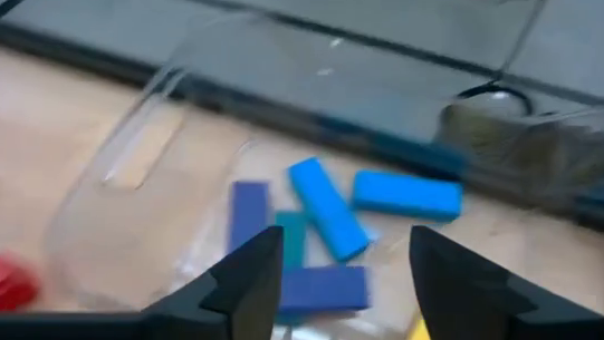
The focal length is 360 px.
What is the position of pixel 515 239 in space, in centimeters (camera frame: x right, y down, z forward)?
(15.5, 5.0, 25.6)

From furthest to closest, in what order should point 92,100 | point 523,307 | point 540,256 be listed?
point 92,100
point 540,256
point 523,307

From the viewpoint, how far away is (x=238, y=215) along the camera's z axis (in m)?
0.242

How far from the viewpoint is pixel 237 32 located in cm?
34.6

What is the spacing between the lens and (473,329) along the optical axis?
2.71 inches

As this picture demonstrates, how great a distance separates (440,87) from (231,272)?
0.993 feet

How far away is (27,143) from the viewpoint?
0.289 m

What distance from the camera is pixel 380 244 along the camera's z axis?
0.825 feet

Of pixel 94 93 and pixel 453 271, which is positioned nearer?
pixel 453 271

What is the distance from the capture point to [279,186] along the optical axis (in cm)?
27.3

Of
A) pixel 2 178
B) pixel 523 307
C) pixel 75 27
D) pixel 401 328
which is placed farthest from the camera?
pixel 75 27

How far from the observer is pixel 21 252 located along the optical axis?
9.65 inches

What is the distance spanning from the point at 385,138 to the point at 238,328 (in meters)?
0.234

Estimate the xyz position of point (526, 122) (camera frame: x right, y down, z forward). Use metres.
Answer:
(0.178, -0.038, 0.281)

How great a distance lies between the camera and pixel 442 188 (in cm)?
25.5

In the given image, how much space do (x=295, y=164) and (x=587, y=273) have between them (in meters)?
0.219

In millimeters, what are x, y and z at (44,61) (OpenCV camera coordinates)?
(-233, -98, 333)

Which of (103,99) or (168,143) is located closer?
(168,143)

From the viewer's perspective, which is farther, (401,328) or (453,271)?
(401,328)

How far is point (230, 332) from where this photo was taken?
59 mm

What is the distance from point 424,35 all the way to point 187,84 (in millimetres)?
271

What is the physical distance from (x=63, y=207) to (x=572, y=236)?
370 mm
